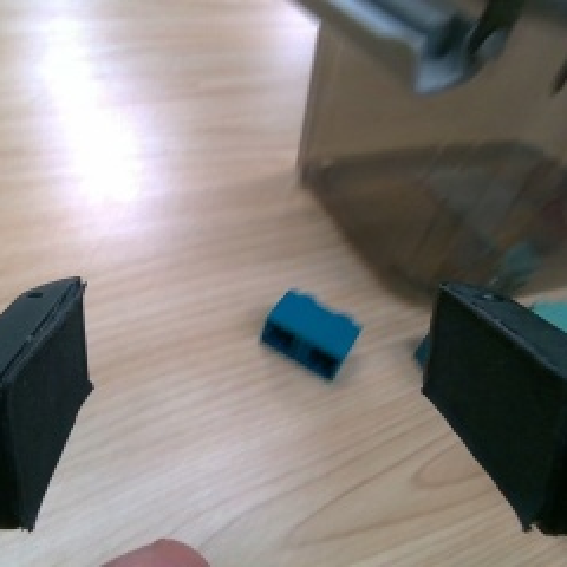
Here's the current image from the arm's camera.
[request] To grasp the blue brick at (310, 331), what opening width is needed?
1: 3.6 inches 2: 1.2 inches 3: 0.7 inches 4: 2.1 inches
[reply] 2: 1.2 inches
[request] What is the distance between the camera and the blue brick at (310, 331)?
1: 4.8 inches 2: 7.4 inches
[reply] 2: 7.4 inches
